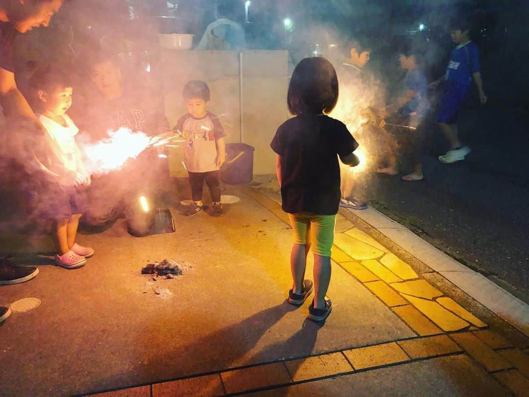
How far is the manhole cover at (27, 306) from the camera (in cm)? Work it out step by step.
Endpoints: (10, 308), (41, 301)
Physical span: about 27.6 cm
Span in the image = sqrt((41 - 10)^2 + (308 - 301)^2) = 32 px
Focal length: about 370 px
Depth = focal length * physical span / span in the image = 370 * 27.6 / 32 = 319.1 cm
